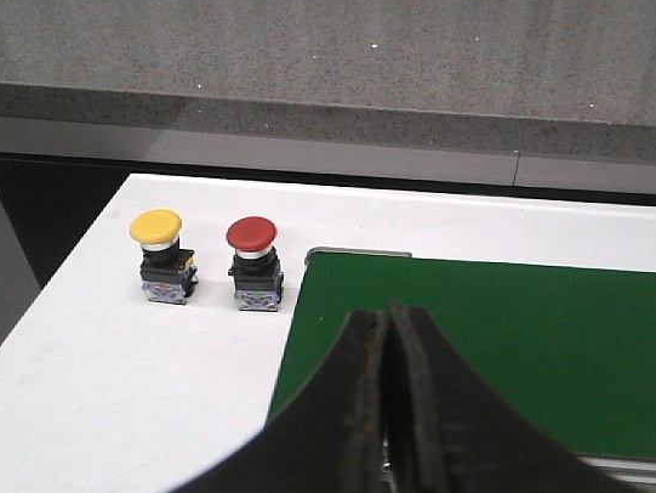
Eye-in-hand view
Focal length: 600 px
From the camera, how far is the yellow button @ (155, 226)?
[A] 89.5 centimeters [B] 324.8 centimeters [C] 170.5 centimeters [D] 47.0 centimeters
[D] 47.0 centimeters
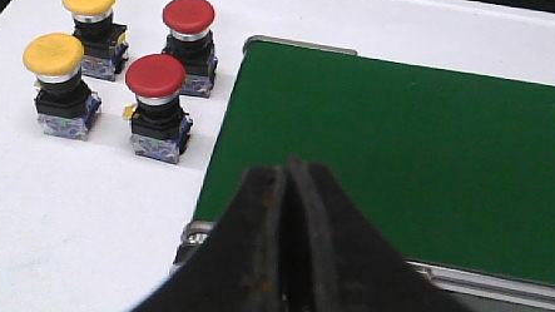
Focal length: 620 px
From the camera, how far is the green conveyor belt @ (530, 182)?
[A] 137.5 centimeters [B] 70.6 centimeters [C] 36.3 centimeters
[C] 36.3 centimeters
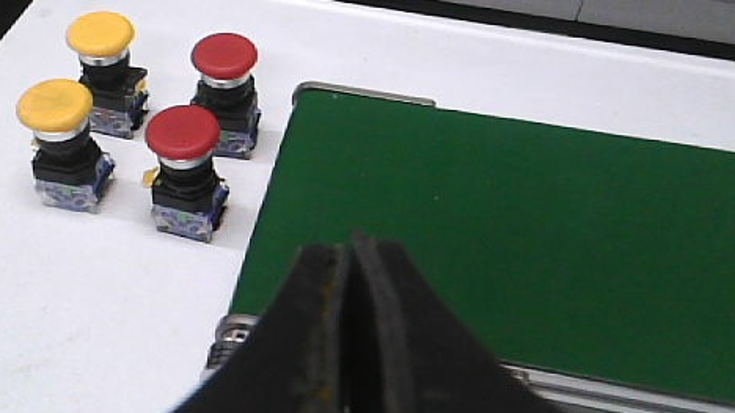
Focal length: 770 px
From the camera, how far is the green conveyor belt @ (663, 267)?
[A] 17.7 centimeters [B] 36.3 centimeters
[B] 36.3 centimeters
